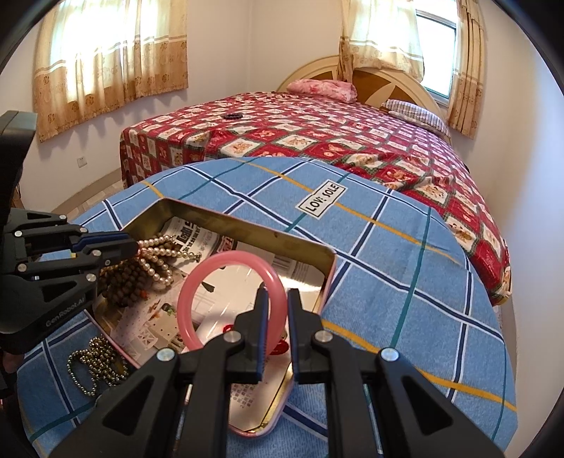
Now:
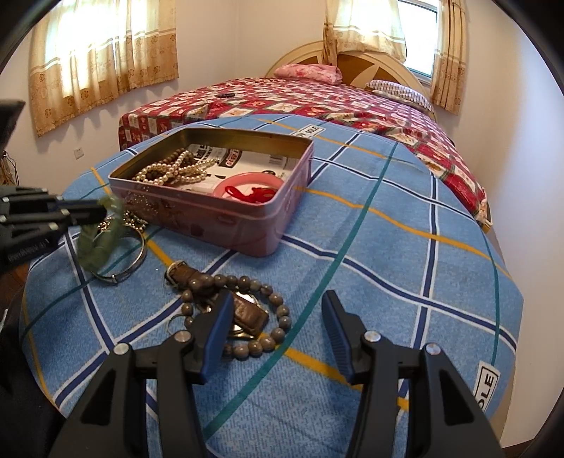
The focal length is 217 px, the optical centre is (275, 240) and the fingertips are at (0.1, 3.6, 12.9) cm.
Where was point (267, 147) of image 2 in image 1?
[271, 243]
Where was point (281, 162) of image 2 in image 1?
[289, 266]
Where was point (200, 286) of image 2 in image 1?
out of view
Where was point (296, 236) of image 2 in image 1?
[298, 407]
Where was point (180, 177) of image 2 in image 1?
[157, 279]
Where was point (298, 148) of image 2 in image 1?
[311, 251]
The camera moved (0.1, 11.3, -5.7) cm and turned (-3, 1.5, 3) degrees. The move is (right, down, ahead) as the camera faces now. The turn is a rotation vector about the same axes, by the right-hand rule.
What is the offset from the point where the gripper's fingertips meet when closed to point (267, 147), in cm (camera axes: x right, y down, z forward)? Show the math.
Same point in image 1: (271, 243)
Lens distortion: too large to triangulate
Depth ≈ 25.7 cm
Right of the camera ≈ -1.0 cm
Down from the camera ≈ -11.9 cm
From the fingertips = (right, down, depth) − fingertips = (-1.0, -11.9, 25.7) − (0.1, 3.6, 12.9) = (-1.1, -15.5, 12.8) cm
Between the fingers? no
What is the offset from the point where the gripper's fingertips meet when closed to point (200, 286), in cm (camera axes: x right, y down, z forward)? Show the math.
Same point in image 1: out of view, so can't triangulate
Depth ≈ 12.2 cm
Right of the camera ≈ -4.4 cm
Down from the camera ≈ 2.7 cm
From the fingertips = (right, down, depth) − fingertips = (-4.4, 2.7, 12.2) − (0.1, 3.6, 12.9) = (-4.5, -0.9, -0.7) cm
Between the fingers? maybe
